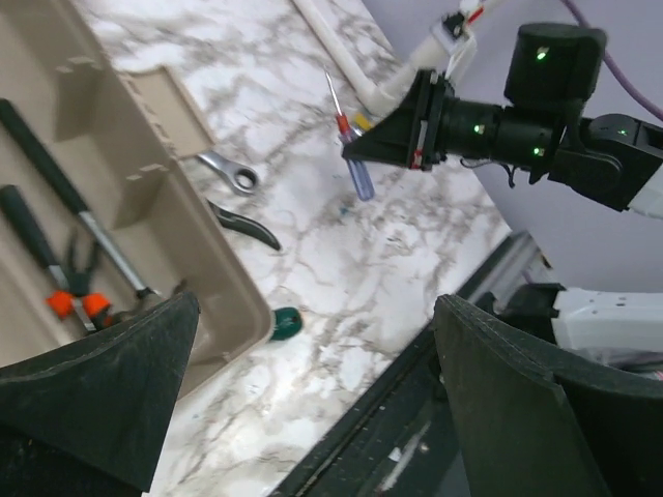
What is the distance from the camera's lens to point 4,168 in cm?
35.2

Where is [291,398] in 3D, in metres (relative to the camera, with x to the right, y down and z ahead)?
(-0.045, 0.154, 0.430)

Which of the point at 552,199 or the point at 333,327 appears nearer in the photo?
the point at 333,327

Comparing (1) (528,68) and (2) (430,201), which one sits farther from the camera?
(2) (430,201)

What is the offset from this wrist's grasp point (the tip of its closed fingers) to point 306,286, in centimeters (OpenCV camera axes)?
(-2.7, 2.0, 33.7)

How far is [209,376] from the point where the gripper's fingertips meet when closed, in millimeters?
175

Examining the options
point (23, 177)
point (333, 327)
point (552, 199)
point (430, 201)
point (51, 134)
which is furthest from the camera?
point (552, 199)

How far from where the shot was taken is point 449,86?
40.9 cm

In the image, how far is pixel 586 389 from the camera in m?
0.06

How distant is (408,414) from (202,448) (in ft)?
0.83

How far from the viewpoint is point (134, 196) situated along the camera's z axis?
1.120 ft

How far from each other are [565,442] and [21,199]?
0.42m

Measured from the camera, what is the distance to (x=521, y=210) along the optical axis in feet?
2.56

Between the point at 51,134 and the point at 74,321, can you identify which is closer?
the point at 74,321

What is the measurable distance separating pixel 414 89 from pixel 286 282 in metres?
0.25

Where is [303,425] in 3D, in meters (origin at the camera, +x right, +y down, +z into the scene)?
(-0.033, 0.181, 0.427)

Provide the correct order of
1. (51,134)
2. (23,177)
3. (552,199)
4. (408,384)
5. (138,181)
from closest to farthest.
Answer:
(138,181) → (23,177) → (51,134) → (408,384) → (552,199)

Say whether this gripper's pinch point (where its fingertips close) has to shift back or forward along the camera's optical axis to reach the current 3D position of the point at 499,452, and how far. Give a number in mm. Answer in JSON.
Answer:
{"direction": "back", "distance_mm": 57}

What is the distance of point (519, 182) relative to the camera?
2.490 ft

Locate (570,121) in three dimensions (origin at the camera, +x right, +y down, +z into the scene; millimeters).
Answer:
(203, -113, 345)

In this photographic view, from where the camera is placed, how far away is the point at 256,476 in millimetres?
385

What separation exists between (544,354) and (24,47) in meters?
0.51

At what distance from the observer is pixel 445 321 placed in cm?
13.3

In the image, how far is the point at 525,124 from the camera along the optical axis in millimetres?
373

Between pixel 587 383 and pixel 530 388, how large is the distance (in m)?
0.01

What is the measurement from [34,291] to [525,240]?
30.40 inches

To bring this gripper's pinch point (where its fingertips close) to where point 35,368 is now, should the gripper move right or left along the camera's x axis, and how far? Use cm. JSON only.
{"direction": "left", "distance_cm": 5.4}
